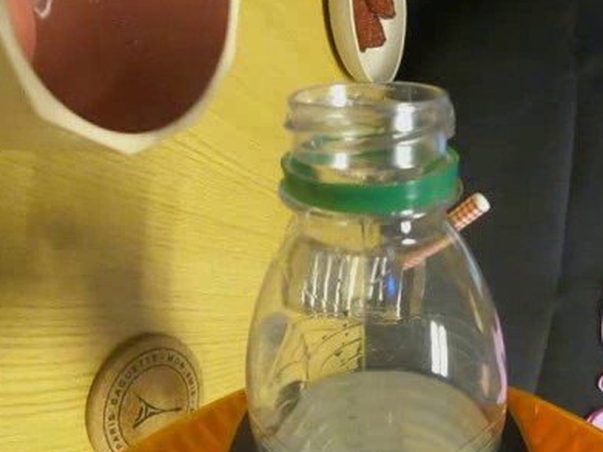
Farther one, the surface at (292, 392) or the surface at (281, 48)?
the surface at (281, 48)
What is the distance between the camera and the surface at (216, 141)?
12.9 inches
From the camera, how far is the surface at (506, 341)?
24.0 inches
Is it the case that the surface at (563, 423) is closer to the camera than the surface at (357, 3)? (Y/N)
Y
